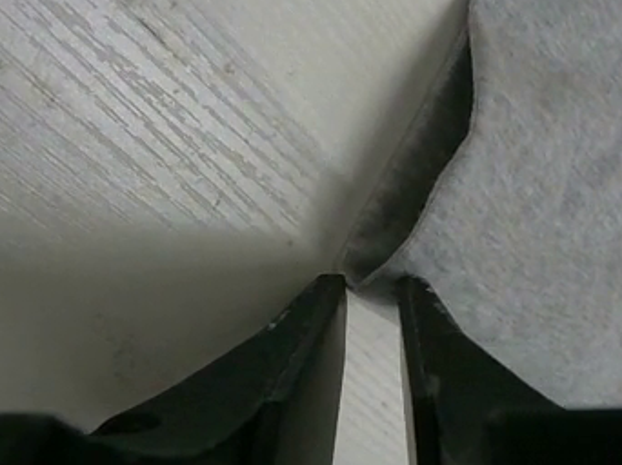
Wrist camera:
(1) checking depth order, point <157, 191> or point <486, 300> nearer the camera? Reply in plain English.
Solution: In this photo, of point <157, 191> and point <486, 300>, the one closer to the camera is point <157, 191>.
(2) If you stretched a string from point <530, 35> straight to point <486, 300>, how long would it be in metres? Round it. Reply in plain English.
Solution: The Euclidean distance from point <530, 35> to point <486, 300> measures 0.07 meters.
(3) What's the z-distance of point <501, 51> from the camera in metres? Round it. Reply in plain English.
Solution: The distance from the camera to point <501, 51> is 0.17 meters.
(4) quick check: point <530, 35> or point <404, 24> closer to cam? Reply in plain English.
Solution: When point <530, 35> and point <404, 24> are compared by distance to the camera, the closer is point <404, 24>.
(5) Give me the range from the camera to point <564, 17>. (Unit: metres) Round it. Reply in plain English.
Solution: From the look of it, point <564, 17> is 0.18 meters from the camera.
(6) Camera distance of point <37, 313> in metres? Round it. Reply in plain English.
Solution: The depth at point <37, 313> is 0.12 meters.
